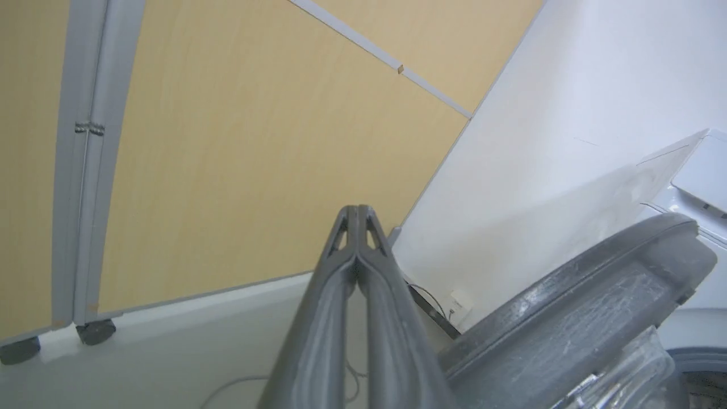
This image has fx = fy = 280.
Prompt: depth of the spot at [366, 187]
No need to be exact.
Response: 36 in

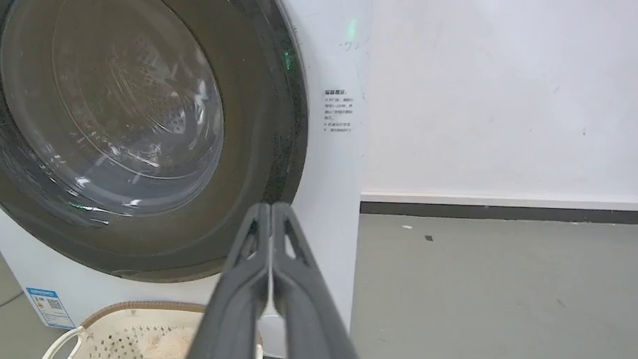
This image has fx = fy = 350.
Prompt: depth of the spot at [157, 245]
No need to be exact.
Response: 18 in

